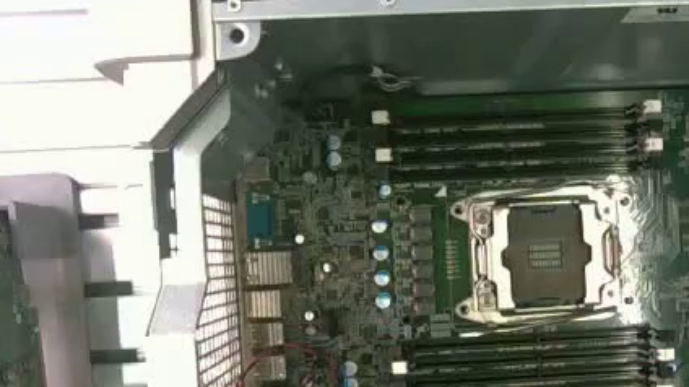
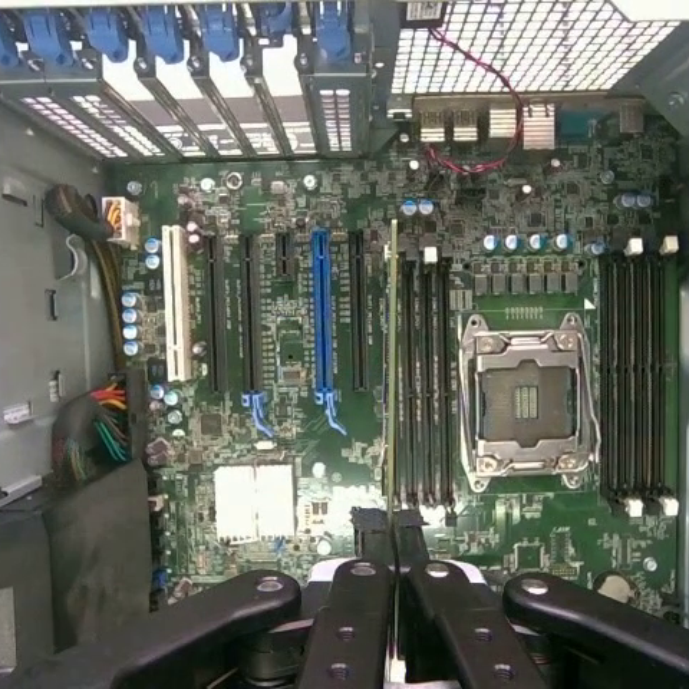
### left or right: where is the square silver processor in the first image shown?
Right

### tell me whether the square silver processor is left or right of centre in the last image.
Right

